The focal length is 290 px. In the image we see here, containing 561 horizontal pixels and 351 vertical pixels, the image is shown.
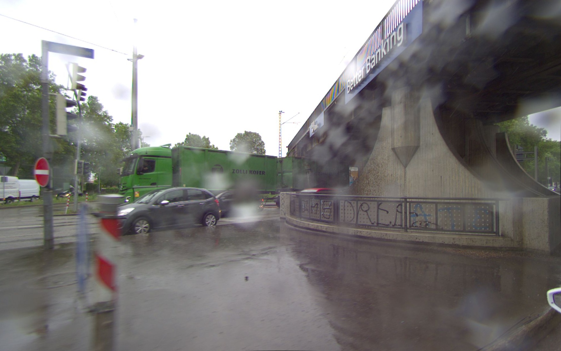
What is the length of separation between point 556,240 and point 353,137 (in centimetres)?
1782

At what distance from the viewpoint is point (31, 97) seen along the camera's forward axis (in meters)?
33.9

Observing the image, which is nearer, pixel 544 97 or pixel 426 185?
pixel 426 185

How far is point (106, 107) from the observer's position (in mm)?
53867

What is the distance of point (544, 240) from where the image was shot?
5724 millimetres

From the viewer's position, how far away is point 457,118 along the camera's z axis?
1299 cm

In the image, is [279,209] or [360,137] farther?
[360,137]

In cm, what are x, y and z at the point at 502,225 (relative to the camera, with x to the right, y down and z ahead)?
(472, 98, 618)

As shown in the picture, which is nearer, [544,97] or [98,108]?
[544,97]

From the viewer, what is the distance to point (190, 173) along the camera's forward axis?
16663 millimetres

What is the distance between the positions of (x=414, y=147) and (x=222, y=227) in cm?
756

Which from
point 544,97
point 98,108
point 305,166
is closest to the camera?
point 544,97

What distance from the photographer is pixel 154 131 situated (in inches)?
596

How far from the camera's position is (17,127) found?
34707mm

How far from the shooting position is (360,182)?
11792mm

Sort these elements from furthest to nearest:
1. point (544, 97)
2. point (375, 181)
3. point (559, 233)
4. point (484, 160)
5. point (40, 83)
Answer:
1. point (544, 97)
2. point (484, 160)
3. point (375, 181)
4. point (559, 233)
5. point (40, 83)

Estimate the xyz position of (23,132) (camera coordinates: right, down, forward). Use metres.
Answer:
(-31.66, -5.35, 35.13)

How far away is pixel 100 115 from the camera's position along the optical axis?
2052 inches

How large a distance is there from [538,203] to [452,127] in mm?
8391

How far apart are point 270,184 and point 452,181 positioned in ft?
42.4

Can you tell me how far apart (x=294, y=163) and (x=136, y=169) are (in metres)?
11.2

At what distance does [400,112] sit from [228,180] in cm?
1135

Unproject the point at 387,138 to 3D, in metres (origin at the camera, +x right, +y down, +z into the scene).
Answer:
(3.97, -1.42, 10.89)
